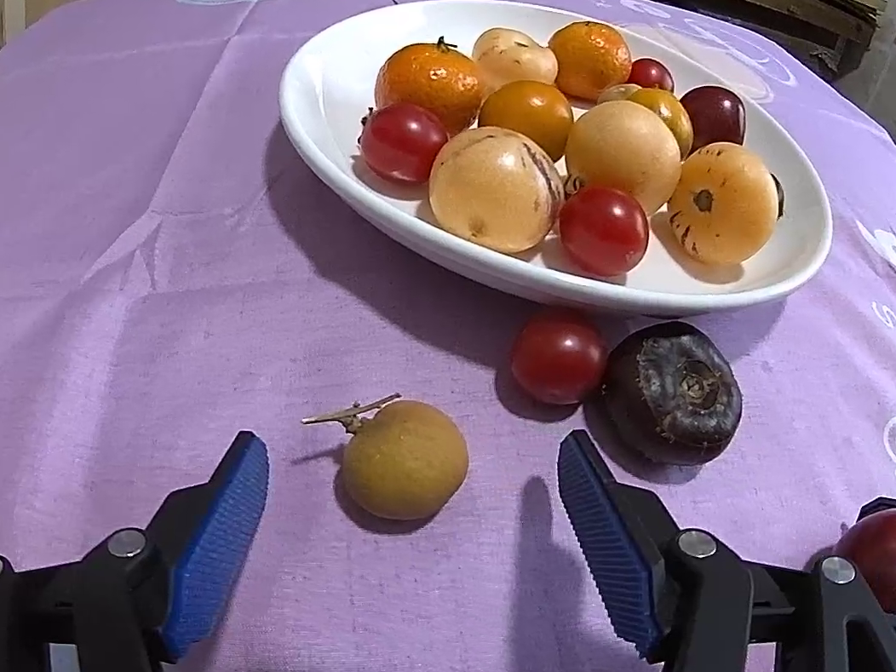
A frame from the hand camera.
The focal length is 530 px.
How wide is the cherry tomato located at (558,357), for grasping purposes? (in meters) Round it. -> 0.03 meters
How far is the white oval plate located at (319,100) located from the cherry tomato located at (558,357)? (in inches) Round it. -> 6 inches
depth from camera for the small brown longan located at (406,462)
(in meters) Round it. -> 0.11 meters
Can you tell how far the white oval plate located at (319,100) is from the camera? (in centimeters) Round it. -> 21 centimeters
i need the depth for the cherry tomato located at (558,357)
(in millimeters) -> 137 millimeters
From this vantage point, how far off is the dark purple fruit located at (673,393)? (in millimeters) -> 130 millimeters
